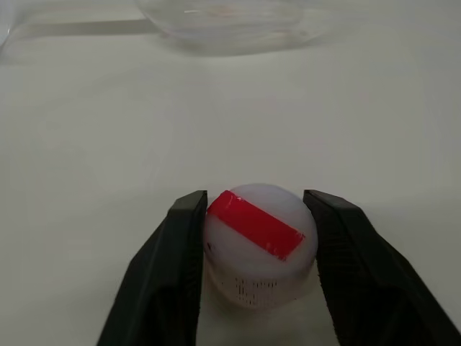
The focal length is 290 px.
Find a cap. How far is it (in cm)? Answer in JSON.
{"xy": [258, 244], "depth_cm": 7.9}
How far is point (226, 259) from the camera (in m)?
0.080
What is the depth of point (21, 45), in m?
0.185
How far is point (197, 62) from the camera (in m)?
0.172
